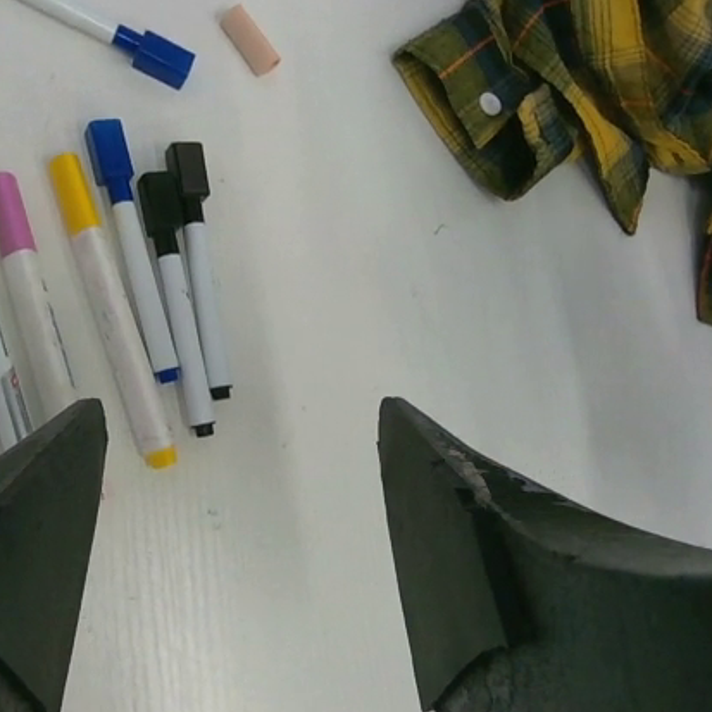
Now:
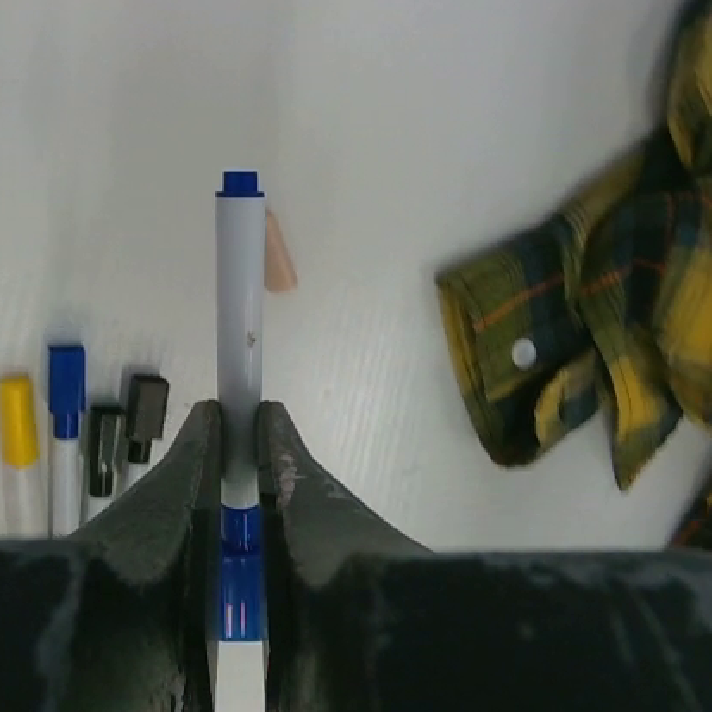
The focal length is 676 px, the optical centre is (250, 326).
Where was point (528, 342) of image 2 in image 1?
[490, 94]
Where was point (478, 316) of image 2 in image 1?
[439, 68]
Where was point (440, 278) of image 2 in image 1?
[396, 55]
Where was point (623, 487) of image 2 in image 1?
[630, 231]
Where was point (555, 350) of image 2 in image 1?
[515, 99]
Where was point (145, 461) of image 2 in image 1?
[200, 219]
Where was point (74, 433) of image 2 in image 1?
[130, 196]
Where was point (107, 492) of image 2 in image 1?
[174, 249]
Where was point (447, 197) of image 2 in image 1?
out of view
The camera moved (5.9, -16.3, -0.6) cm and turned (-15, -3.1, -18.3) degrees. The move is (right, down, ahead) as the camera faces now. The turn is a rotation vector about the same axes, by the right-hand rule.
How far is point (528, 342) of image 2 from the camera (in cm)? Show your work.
In image 1: (490, 94)
Lens distortion: small
With the camera's turn undone = (490, 94) rotated by (15, 3.1, 18.3) degrees = (665, -21)
Parallax in y = -21 - 342 = -363 px
Pixels from centre = -21 - 326 = -347 px
Depth = (focal length × move down - pixels from centre × move ahead) / parallax = (676 × (-16.3) - (-347) × (-0.6)) / (-363) = (-11018.8 - 208.2) / (-363) = -11227 / (-363) = 30.9 cm
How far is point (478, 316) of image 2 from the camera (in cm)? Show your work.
In image 1: (439, 68)
Lens distortion: small
With the camera's turn undone = (439, 68) rotated by (15, 3.1, 18.3) degrees = (623, -72)
Parallax in y = -72 - 316 = -388 px
Pixels from centre = -72 - 326 = -398 px
Depth = (focal length × move down - pixels from centre × move ahead) / parallax = (676 × (-16.3) - (-398) × (-0.6)) / (-388) = (-11018.8 - 238.8) / (-388) = -11257.6 / (-388) = 29.0 cm
